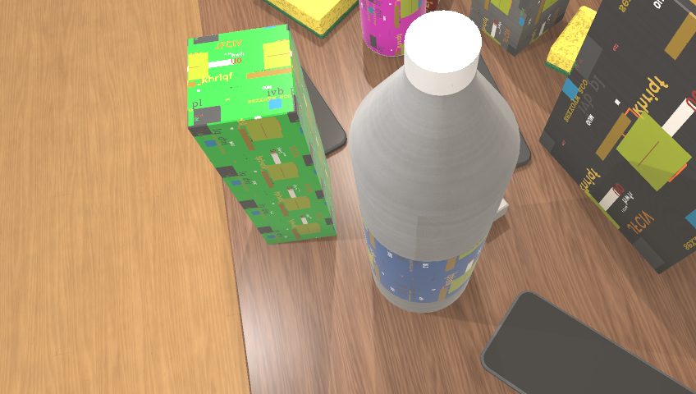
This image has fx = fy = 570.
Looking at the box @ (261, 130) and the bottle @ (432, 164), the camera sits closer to the bottle.
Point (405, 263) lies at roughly 0.36 m from the camera.
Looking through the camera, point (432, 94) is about 0.23 m away.
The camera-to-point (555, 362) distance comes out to 0.46 m.
